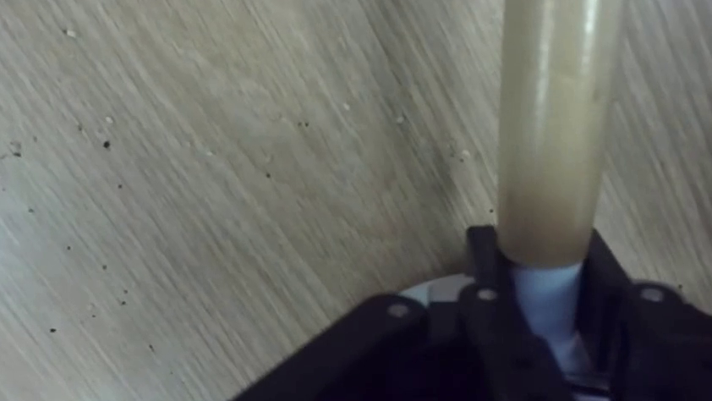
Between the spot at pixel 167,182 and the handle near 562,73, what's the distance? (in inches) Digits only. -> 6.0
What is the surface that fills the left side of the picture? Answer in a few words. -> A wood-grain floor or tabletop with crumbs
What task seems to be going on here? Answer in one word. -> Sweeping
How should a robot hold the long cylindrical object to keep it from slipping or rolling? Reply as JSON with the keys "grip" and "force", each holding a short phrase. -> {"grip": "close the jaws on opposite sides of the shaft", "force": "firm and steady"}
